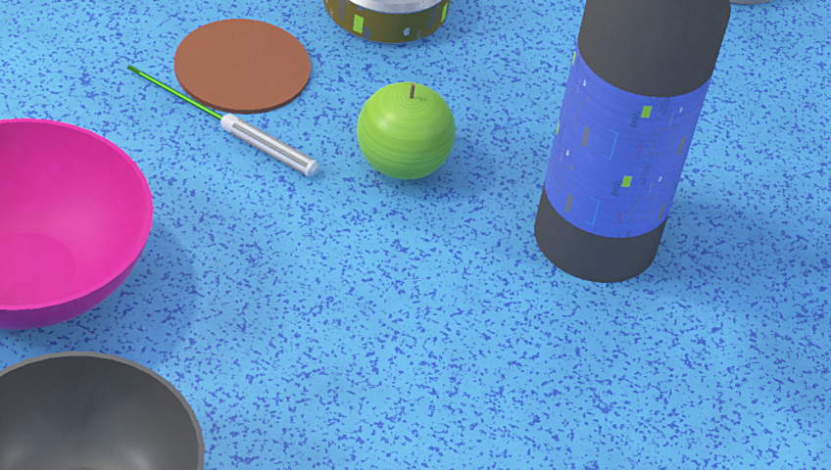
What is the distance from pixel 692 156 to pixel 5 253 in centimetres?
43.3

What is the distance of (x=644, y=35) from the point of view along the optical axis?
0.915 metres

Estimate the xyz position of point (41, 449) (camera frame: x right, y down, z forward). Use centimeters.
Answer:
(-19.3, 11.1, 91.8)

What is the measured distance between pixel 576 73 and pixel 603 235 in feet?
0.345

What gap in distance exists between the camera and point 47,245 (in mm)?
1018

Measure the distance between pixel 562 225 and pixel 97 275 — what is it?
268 mm

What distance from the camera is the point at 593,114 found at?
96.5 centimetres

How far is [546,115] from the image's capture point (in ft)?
3.758

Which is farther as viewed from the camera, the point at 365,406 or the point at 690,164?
the point at 690,164

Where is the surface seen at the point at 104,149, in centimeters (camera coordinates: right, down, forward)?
(-17.7, -4.9, 101.2)

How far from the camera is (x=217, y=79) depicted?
3.701 ft

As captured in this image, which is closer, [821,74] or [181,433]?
[181,433]

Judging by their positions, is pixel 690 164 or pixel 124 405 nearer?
pixel 124 405

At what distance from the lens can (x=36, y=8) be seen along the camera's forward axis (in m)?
1.161

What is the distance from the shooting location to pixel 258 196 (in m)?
1.068

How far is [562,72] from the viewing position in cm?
117.5

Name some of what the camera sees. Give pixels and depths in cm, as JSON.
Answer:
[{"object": "coaster", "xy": [242, 66], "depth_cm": 113.9}]

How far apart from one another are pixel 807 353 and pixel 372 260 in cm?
25.9
